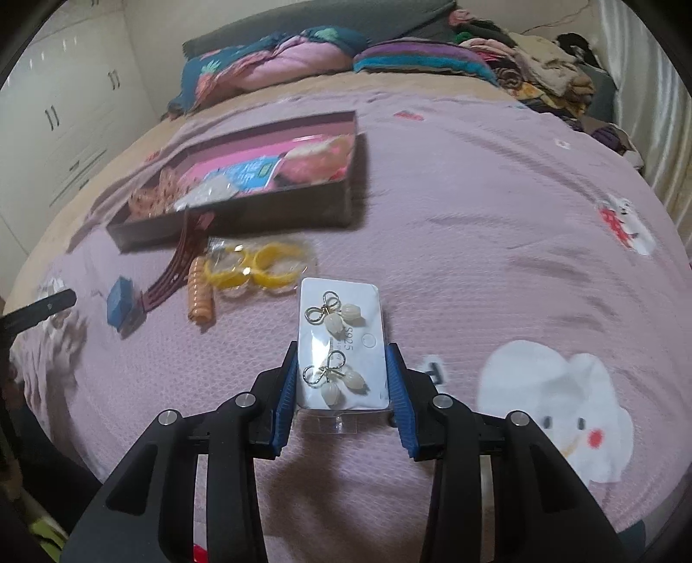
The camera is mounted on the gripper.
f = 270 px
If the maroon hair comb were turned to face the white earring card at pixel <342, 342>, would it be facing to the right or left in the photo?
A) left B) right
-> B) right
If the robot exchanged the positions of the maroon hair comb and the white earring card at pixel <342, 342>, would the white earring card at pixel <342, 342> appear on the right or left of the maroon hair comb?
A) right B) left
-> B) left
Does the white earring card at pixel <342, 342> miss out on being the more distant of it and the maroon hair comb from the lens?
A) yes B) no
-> A) yes
